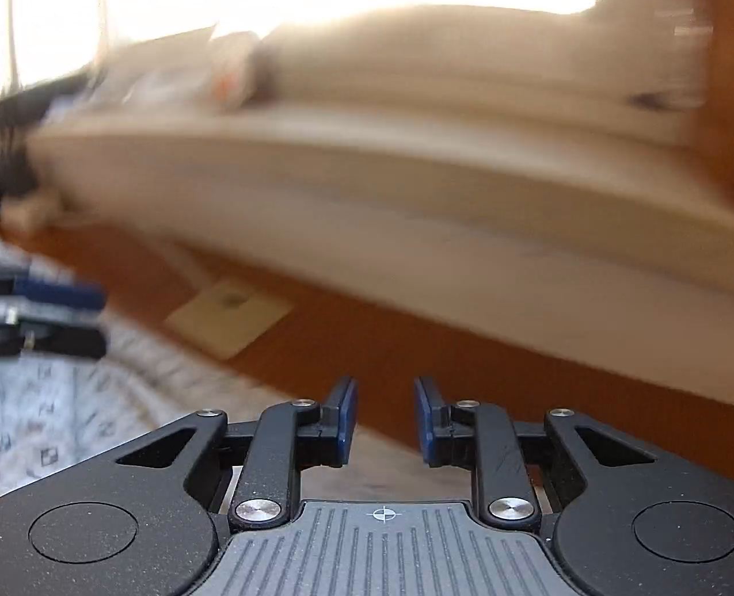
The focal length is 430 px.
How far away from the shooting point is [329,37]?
11.59 inches

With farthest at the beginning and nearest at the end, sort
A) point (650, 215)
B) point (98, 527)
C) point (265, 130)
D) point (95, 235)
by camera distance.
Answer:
1. point (95, 235)
2. point (265, 130)
3. point (650, 215)
4. point (98, 527)

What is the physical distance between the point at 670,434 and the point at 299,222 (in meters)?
0.252

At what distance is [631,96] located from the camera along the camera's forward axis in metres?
0.211

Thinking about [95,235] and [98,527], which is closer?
[98,527]

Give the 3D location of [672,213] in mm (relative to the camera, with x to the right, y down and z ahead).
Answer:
(111, -30, 127)

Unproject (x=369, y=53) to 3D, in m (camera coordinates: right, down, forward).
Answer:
(0.000, -0.183, 0.288)

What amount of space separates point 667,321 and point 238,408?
216mm

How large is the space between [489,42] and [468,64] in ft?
0.072

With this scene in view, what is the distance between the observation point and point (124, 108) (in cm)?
31.3

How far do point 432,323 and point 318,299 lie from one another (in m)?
0.073

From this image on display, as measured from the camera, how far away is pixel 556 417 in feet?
0.284

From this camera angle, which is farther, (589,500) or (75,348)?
(75,348)

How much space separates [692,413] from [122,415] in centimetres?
29.3

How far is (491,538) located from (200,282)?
27.6cm

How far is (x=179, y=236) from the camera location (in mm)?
347

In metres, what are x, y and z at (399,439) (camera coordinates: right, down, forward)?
(0.014, 0.063, 0.184)

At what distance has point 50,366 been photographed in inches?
8.00

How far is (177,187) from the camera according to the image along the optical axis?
12.84 inches

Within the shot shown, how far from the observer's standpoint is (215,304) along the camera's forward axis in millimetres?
270

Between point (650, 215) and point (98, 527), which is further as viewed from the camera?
point (650, 215)

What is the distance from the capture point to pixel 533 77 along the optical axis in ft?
0.787

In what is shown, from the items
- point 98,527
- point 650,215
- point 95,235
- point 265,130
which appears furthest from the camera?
point 95,235
